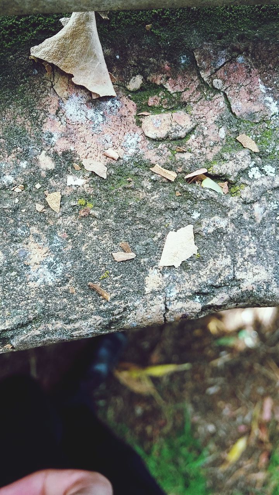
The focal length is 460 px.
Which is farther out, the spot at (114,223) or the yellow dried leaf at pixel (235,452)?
the yellow dried leaf at pixel (235,452)
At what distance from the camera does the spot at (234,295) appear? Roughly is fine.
52 cm
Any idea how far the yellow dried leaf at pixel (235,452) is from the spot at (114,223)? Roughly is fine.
53 cm
